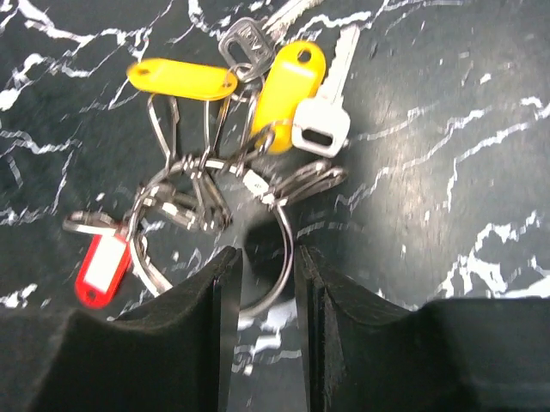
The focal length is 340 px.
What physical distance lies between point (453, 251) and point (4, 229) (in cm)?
23.8

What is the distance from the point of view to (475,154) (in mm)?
139

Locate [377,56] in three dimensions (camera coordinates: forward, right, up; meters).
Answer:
(0.138, 0.042, 0.063)

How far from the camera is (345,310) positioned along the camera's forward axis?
7.7cm

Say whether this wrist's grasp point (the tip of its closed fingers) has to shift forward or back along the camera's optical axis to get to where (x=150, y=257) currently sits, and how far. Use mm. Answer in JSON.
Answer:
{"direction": "forward", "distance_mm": 28}

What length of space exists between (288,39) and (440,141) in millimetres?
77

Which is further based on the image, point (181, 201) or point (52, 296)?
point (52, 296)

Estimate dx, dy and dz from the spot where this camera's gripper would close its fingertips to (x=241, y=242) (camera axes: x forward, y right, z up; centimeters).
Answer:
(1.6, -0.8, 0.0)

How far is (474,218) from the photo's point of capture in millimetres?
144

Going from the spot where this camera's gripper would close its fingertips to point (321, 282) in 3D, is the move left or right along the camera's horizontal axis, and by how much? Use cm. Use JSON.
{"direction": "right", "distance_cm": 2.2}

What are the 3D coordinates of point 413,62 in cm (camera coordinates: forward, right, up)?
(13.6, 5.6, 6.0)

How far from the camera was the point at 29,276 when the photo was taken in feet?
0.640

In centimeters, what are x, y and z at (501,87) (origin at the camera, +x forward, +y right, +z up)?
(13.2, 8.9, 4.8)

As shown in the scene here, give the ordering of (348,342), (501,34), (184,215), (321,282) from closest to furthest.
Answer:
(348,342) < (321,282) < (501,34) < (184,215)

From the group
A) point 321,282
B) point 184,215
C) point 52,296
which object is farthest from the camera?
point 52,296

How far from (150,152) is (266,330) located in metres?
0.106

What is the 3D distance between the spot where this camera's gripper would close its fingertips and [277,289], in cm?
3.0

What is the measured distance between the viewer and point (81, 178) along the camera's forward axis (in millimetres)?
176

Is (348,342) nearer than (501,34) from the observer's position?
Yes

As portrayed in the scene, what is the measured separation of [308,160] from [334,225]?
0.106 ft

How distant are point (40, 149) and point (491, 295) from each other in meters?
0.233

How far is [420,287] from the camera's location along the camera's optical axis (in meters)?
0.154

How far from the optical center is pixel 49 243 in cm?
18.8

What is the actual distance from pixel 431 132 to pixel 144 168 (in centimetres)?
13.4

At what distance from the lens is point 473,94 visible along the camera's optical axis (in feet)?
0.442

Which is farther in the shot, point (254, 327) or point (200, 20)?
point (254, 327)

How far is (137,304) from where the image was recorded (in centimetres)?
18.5
